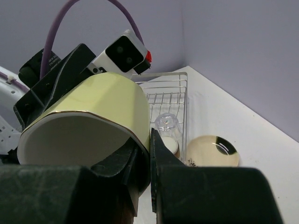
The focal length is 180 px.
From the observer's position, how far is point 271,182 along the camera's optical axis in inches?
18.12

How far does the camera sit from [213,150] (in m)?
0.552

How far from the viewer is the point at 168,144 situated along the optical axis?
1.510ft

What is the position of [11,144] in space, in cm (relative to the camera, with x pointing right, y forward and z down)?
(-38.0, 48.6, 8.9)

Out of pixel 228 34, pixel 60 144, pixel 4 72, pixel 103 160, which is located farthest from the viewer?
pixel 228 34

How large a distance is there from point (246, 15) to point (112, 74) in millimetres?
535

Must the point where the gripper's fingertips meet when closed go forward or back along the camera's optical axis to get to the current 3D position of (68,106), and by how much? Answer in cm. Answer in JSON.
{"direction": "back", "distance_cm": 4.3}

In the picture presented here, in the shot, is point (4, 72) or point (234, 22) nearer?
point (4, 72)

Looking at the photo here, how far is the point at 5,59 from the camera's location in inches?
25.43

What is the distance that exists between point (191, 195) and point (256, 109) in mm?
700

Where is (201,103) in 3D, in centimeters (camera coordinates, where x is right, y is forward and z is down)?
(19.1, 72.5, -3.2)

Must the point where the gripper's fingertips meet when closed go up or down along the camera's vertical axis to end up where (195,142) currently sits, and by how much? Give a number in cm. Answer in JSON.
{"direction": "down", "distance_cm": 8.0}

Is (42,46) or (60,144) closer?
(60,144)

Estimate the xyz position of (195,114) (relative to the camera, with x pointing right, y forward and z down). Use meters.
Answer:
(0.158, 0.681, 0.015)

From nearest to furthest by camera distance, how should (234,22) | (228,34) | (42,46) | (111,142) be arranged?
(111,142)
(234,22)
(228,34)
(42,46)

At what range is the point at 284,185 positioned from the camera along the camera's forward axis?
450mm

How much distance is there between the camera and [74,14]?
65.4 centimetres

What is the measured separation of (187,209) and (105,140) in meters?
0.142

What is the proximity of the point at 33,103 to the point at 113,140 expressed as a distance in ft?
0.329

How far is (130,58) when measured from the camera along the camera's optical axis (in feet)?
0.799

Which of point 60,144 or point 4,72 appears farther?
point 4,72

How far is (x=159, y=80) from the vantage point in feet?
2.925

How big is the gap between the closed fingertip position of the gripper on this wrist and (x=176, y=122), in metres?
0.368

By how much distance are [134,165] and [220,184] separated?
0.167ft

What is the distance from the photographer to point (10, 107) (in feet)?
1.074

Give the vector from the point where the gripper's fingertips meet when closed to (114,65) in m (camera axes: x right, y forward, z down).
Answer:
(-0.047, 0.099, -0.081)

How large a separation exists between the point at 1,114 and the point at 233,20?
0.936 metres
